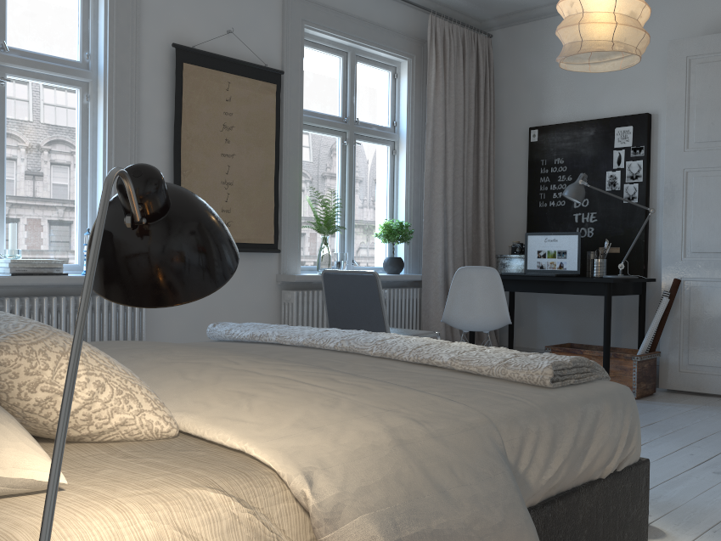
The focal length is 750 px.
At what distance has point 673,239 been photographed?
498 cm

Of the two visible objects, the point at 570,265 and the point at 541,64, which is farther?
the point at 541,64

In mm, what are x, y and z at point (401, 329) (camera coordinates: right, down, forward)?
(231, 337, 4265)

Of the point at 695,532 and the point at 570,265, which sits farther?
the point at 570,265

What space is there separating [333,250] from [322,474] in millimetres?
4146

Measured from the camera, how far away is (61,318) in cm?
362

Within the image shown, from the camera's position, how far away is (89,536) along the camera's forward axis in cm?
93

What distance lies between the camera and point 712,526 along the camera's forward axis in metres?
2.44

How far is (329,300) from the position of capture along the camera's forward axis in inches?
161

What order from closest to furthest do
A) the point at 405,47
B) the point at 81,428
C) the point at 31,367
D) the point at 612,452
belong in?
the point at 31,367 → the point at 81,428 → the point at 612,452 → the point at 405,47

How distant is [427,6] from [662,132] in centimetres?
196

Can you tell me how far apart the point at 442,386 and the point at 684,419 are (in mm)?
2869

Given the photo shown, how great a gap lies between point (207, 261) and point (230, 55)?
13.1 feet

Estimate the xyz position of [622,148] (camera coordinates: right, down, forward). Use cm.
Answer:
(187, -87, 535)

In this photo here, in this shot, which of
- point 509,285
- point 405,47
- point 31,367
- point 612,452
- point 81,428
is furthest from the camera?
point 405,47

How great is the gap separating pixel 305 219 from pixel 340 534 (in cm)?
406

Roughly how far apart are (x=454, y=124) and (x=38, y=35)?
295 cm

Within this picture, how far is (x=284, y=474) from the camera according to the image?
1.15 metres

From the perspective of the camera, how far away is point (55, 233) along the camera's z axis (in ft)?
12.7

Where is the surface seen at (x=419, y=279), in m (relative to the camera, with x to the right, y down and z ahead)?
(0.43, 0.07, 5.50)

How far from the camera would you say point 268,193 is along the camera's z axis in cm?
465

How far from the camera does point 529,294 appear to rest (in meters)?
5.93

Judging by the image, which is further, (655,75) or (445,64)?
(445,64)
